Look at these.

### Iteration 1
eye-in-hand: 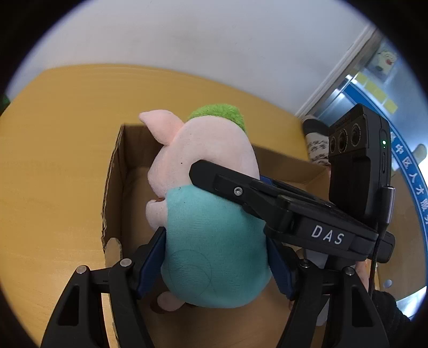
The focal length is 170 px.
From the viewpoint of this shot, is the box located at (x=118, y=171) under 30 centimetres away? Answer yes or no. Yes.
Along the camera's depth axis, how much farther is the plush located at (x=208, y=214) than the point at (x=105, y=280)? 4.0 centimetres.
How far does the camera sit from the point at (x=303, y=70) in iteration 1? 58.1 centimetres.

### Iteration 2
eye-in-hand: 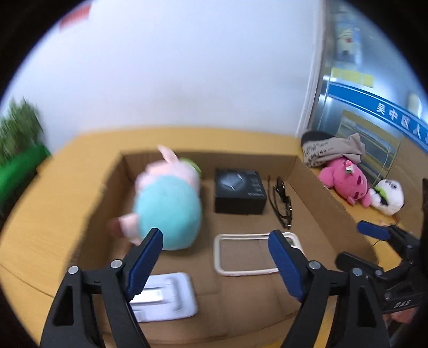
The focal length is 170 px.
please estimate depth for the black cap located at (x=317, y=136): 68.1 centimetres.
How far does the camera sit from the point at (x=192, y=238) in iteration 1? 9.8 centimetres.
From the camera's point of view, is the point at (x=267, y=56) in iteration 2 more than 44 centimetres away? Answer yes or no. Yes.
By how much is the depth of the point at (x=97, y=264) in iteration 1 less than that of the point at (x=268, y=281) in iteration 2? 7.5 centimetres.
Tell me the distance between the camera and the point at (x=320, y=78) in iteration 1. 62.5 centimetres.
